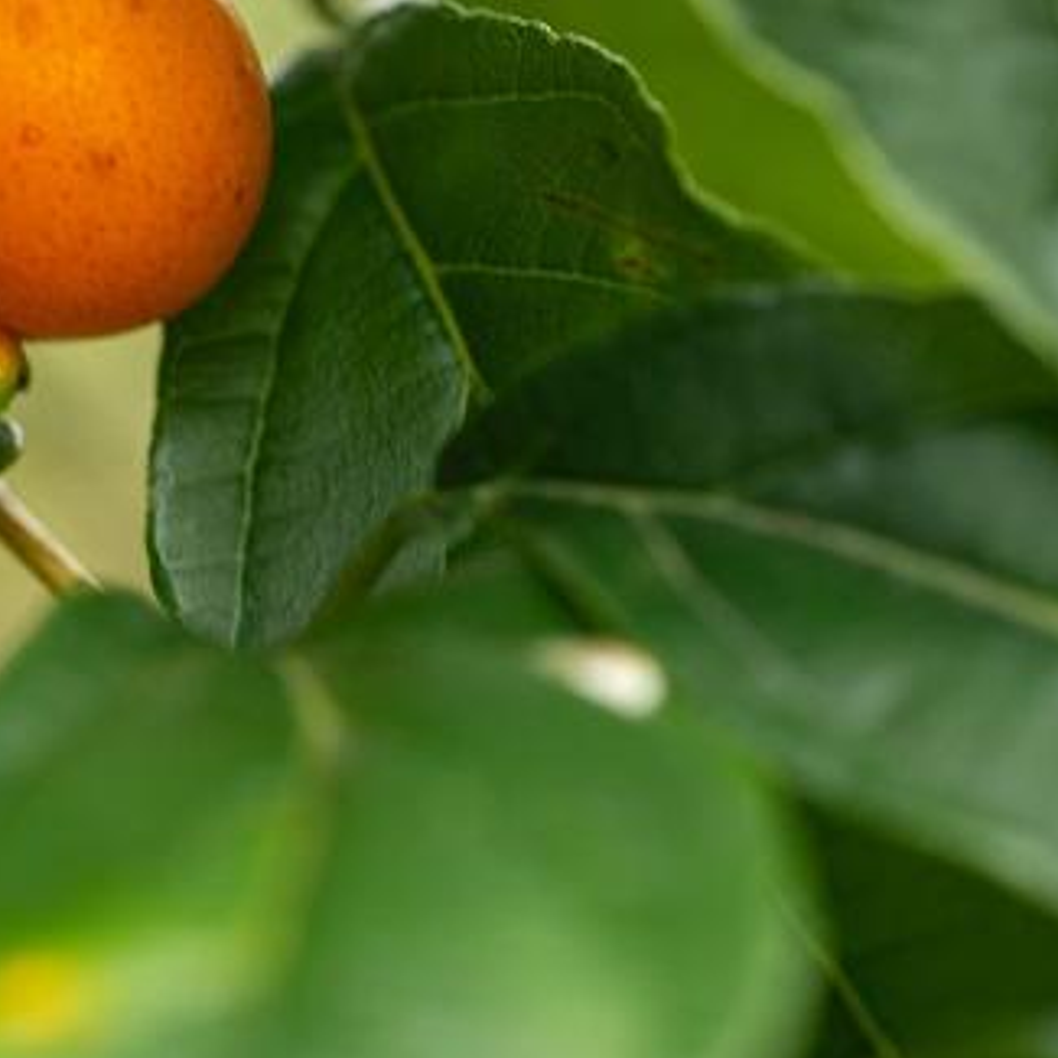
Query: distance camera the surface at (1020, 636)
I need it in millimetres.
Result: 390mm.
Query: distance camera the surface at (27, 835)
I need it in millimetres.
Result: 372mm.
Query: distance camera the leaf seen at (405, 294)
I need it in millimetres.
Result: 487mm.
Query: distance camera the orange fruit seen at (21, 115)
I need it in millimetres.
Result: 454mm.
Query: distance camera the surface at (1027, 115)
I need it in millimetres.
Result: 399mm.
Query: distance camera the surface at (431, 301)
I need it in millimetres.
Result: 486mm.
